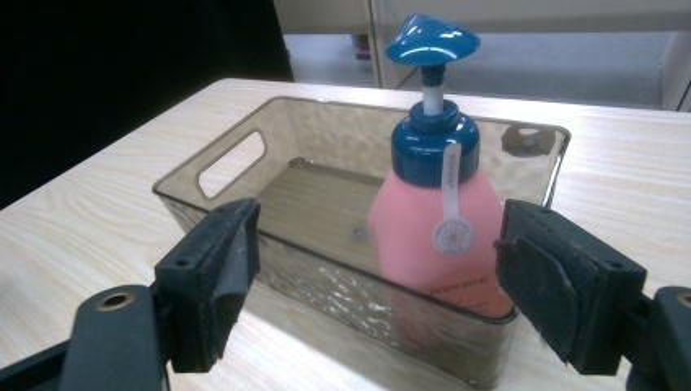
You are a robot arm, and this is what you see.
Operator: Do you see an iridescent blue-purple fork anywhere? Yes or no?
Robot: no
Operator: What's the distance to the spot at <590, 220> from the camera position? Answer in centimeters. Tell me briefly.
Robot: Roughly 26.3 centimetres from the viewpoint.
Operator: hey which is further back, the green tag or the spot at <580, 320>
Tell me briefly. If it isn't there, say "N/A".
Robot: N/A
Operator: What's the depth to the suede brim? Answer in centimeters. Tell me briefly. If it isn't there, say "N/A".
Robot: N/A
